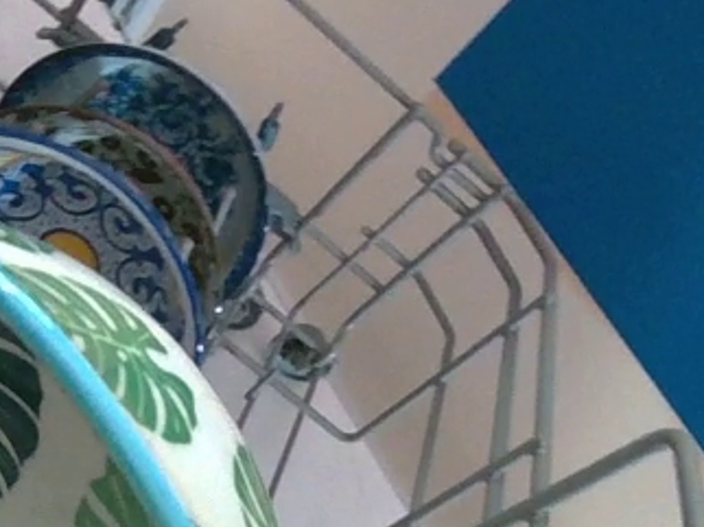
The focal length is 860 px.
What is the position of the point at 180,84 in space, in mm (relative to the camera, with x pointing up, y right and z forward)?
(65, -63, 317)

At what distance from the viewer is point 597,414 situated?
0.471 metres

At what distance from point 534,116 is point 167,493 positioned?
448 mm

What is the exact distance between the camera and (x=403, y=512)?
1.520 ft

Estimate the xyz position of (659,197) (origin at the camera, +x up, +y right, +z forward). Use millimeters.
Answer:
(32, 152, 452)

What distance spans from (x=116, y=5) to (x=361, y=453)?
1.263 ft

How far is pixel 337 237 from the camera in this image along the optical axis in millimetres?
561

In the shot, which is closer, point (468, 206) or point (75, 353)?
point (75, 353)

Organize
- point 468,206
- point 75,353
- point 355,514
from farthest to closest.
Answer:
1. point 468,206
2. point 355,514
3. point 75,353

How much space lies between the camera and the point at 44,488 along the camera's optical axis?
0.129m

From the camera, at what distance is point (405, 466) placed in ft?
1.692

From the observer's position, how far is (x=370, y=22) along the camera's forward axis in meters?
0.545

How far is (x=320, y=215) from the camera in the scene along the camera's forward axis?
0.564 meters

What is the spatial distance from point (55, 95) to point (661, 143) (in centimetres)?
29.7

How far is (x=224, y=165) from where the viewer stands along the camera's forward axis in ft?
1.033

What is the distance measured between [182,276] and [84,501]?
5.14 inches

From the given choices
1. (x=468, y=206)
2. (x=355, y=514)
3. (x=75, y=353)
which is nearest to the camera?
(x=75, y=353)

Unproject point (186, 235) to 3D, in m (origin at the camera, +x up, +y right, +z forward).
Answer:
(0.009, -0.052, 0.266)

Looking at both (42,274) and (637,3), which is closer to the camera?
(42,274)

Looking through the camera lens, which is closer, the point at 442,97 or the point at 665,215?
the point at 665,215

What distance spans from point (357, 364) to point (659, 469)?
19.0cm

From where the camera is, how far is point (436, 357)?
0.524m

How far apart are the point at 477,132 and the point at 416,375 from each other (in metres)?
0.148
